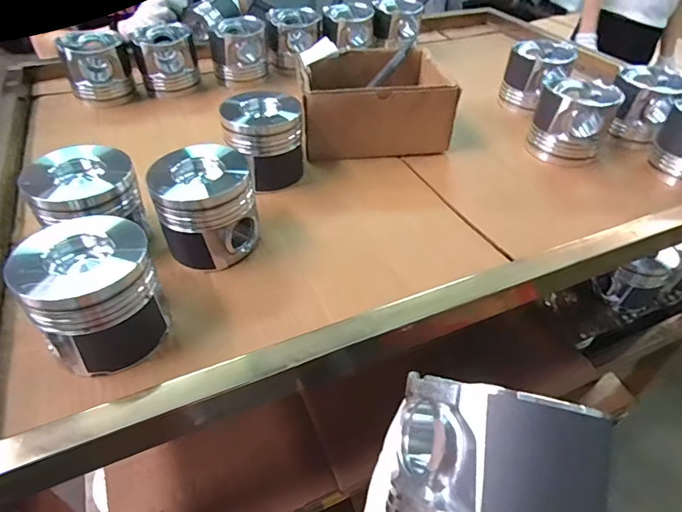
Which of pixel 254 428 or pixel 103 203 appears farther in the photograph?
pixel 254 428

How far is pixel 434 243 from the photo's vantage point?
0.479m

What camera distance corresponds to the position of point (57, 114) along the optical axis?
0.682 m

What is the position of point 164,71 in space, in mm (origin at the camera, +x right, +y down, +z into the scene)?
(-276, -289, 702)

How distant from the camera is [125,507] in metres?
0.472

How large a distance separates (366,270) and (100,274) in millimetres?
231

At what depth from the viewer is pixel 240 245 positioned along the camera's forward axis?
445mm

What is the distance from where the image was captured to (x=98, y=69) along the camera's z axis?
0.682 m

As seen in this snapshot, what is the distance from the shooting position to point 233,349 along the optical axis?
1.229ft

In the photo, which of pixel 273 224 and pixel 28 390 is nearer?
pixel 28 390

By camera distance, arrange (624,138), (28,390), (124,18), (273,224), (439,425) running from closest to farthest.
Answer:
(439,425) < (28,390) < (273,224) < (624,138) < (124,18)

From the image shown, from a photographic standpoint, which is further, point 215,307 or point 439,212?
point 439,212

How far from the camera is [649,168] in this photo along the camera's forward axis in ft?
1.928

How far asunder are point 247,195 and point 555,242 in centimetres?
32.4

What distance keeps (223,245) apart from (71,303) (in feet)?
0.473

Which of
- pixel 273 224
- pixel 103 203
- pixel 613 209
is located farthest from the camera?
pixel 613 209

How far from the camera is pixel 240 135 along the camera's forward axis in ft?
1.663

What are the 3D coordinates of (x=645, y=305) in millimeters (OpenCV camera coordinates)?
(476, 78, 699)

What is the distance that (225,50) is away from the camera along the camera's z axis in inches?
28.33

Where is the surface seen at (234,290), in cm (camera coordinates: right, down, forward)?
(-10.2, 3.3, 42.8)

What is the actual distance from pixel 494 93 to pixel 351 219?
43.8 cm

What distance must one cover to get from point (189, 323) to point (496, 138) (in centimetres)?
49.9

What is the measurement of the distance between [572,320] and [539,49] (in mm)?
421
